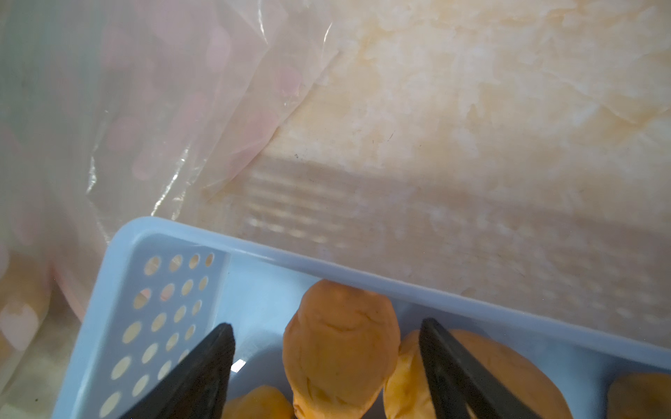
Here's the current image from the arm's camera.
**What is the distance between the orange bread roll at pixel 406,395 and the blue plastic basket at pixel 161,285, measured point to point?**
~137 millimetres.

